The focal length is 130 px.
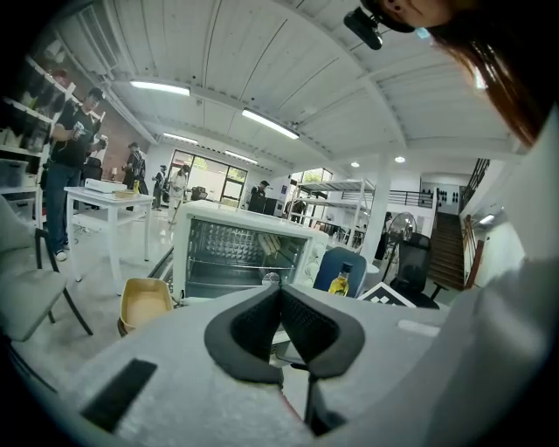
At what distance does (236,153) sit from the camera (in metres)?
4.216

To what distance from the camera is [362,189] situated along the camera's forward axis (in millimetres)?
2040

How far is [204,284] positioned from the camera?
13.20 inches

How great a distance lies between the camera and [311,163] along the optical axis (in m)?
4.064

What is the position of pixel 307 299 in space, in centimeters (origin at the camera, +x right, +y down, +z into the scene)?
(1.8, 5.1, 7.6)

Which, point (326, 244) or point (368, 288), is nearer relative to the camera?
point (326, 244)

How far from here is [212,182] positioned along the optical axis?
4357 millimetres

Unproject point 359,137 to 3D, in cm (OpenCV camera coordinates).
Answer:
(170.9, -175.7, 230.5)

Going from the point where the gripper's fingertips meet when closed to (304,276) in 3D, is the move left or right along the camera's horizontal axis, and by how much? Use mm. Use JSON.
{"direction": "right", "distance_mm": 72}

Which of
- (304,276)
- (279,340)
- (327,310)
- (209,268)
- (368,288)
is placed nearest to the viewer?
(327,310)

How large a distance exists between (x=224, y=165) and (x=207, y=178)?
2.595 feet

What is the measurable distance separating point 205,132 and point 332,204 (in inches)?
165.75

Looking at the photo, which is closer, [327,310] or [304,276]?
[327,310]

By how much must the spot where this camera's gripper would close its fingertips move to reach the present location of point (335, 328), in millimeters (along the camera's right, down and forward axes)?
(19, -1, -61)

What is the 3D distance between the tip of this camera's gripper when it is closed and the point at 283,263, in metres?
0.387

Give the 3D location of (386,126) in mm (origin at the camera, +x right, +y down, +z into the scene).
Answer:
(1916, -1675, 1673)

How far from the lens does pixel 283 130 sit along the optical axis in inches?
90.26

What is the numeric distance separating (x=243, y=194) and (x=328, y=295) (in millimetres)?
5066

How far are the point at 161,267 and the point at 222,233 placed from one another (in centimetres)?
27.7

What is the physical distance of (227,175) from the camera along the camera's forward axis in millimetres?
4518

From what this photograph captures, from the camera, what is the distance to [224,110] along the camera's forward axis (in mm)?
2376

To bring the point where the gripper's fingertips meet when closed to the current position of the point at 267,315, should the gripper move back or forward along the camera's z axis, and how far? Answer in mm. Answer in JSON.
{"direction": "back", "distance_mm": 31}

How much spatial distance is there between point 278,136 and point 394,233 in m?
3.411

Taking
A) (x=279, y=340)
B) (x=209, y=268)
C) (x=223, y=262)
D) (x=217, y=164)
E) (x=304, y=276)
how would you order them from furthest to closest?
(x=217, y=164)
(x=223, y=262)
(x=209, y=268)
(x=304, y=276)
(x=279, y=340)

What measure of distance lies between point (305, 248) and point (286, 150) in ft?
13.809

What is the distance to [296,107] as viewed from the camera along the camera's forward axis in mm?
2030

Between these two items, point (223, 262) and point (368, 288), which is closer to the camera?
point (223, 262)
